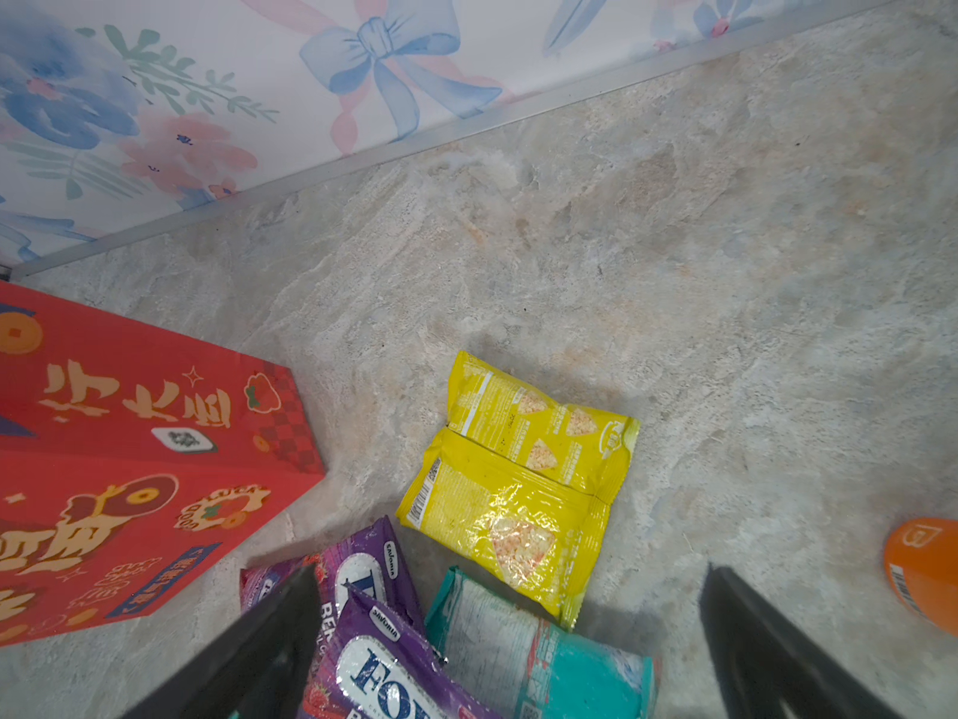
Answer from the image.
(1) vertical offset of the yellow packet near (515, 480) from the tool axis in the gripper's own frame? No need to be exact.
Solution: 4 inches down.
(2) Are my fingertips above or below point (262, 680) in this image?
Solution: Above.
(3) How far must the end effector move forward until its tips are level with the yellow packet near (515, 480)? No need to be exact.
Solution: 6 inches forward.
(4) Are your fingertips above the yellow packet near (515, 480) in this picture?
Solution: No.
